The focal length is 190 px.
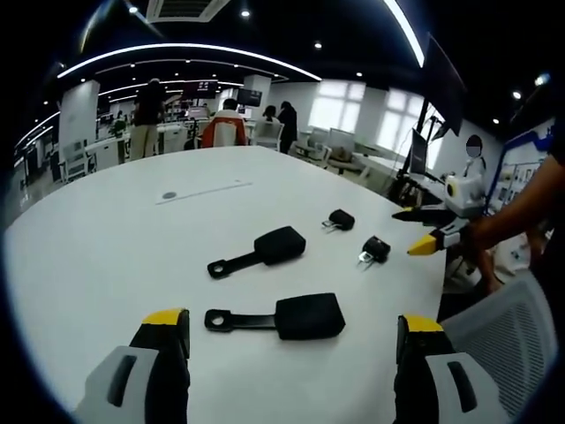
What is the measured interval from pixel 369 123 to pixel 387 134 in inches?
23.18

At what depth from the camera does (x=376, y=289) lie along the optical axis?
27.7 cm

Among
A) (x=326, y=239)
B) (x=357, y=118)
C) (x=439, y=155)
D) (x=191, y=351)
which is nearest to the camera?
(x=191, y=351)

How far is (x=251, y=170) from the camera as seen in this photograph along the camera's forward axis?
0.696 m

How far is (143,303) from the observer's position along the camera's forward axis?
0.173 metres

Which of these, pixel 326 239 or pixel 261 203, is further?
pixel 261 203

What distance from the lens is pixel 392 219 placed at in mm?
546

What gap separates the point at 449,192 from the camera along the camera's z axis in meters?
0.251

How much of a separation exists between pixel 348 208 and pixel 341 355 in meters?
0.437

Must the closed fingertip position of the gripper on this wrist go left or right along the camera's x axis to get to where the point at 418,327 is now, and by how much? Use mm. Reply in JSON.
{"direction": "right", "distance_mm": 68}

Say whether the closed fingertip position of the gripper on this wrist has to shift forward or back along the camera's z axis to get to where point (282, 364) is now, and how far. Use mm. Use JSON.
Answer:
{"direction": "forward", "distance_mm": 45}

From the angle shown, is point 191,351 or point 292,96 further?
point 292,96

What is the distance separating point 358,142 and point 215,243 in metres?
4.984

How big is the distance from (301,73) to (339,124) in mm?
2248

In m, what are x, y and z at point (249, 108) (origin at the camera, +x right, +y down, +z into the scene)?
(-1.009, -2.973, 3.828)

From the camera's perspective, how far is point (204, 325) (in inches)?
7.03

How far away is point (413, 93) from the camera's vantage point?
3079 millimetres

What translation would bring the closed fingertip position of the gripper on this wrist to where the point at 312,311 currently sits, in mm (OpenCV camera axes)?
(21, 33, 80)

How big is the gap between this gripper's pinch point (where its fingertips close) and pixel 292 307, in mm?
88

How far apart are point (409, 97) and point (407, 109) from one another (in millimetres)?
364

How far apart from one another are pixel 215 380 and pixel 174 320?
0.365 feet

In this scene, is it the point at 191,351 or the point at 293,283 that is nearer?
the point at 191,351

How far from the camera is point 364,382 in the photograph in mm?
145

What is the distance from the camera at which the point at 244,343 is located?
0.569 feet

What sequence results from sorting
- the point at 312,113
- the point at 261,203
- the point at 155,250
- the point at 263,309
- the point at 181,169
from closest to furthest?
1. the point at 263,309
2. the point at 155,250
3. the point at 261,203
4. the point at 181,169
5. the point at 312,113

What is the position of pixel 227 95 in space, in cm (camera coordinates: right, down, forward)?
(-232.0, -490.5, 532.1)

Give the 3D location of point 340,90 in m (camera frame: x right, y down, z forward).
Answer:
(1.480, -4.143, 4.330)
